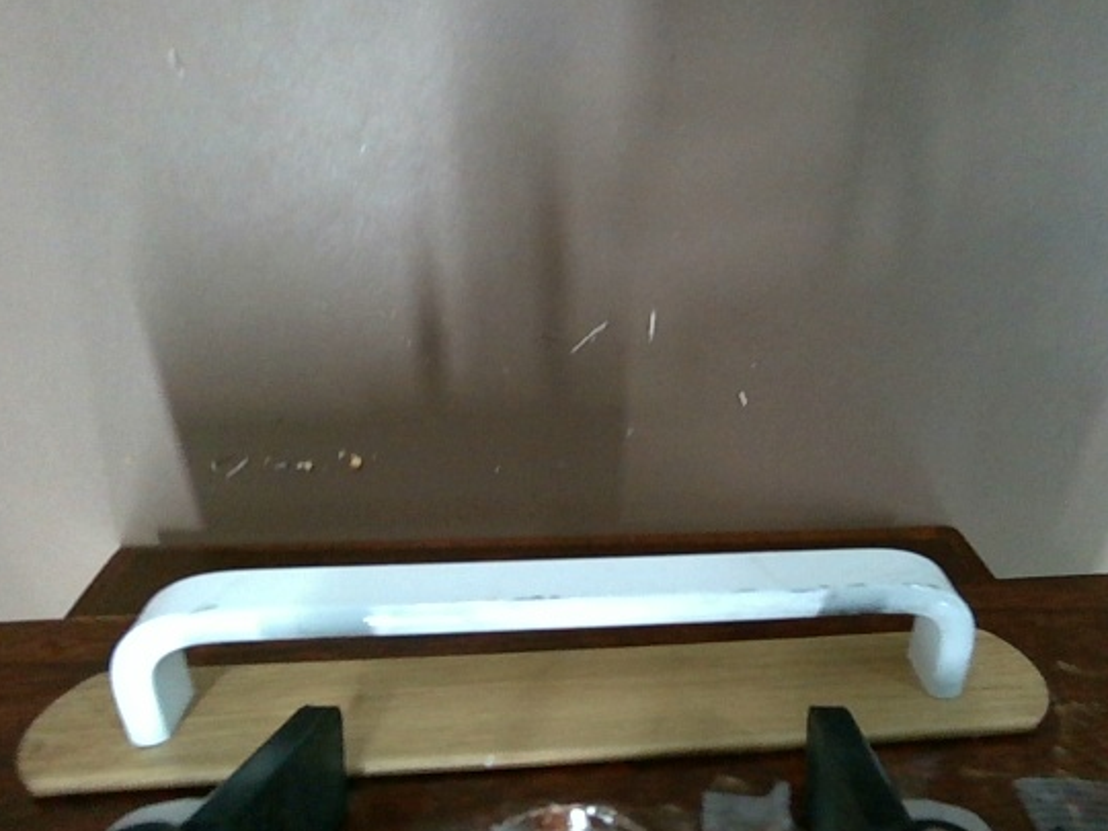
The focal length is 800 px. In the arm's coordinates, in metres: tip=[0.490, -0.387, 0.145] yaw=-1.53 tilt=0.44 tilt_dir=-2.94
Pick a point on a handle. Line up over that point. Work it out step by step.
Handle: pixel (538, 600)
Where the gripper would land: (561, 387)
Offset right in the image ≈ -0.006 m
Offset up in the image ≈ 0.025 m (as if seen from straight overhead; perspective puts the point's pixel below the landing spot)
Image right, in the arm's axes = (cos(yaw), sin(yaw)) = (cos(-1.53), sin(-1.53)) = (0.041, -0.999)
Image up, in the arm's axes = (-sin(yaw), cos(yaw)) = (0.999, 0.041)
Move = offset right × image right + offset up × image up = -0.006 × (0.041, -0.999) + 0.025 × (0.999, 0.041) = (0.025, 0.007) m
New position = tip + move = (0.490, -0.387) + (0.025, 0.007) = (0.515, -0.380) m
Distance to move = √(0.025² + 0.007²) = 0.026 m
Already lined up (within 0.02 m)? 0.026 ≥ 0.02, so no
